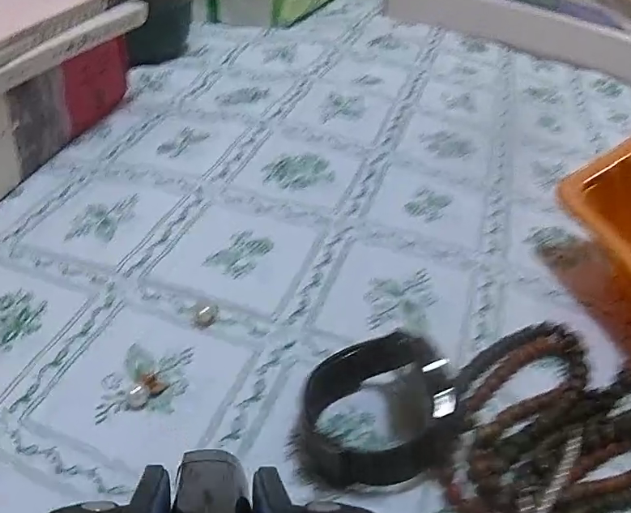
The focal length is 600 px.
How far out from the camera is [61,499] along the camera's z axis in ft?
0.619

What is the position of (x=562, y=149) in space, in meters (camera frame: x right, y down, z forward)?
(0.212, -0.094, 0.481)

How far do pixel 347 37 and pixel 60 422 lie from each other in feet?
1.750

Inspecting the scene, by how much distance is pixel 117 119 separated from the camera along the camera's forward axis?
445 millimetres

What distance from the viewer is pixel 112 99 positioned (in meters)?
0.460

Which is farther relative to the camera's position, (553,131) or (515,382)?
(553,131)

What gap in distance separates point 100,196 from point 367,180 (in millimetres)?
170

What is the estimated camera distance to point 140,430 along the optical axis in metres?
0.220

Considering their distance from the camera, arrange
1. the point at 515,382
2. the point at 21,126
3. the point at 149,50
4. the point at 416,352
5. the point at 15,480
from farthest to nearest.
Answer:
the point at 149,50 > the point at 21,126 > the point at 515,382 > the point at 416,352 > the point at 15,480

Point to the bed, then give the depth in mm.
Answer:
[100,208], 343 mm

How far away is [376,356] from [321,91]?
321 millimetres

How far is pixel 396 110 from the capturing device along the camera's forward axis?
1.618 feet

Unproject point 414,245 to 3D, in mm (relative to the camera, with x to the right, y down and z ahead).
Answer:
(56, -7, 341)

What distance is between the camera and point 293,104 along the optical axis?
1.574 ft

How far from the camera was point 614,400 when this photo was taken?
255 millimetres

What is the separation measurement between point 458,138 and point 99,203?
0.916 ft

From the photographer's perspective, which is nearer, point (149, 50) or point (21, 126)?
point (21, 126)

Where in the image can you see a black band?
[371,410]

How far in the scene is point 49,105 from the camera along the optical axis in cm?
38.1
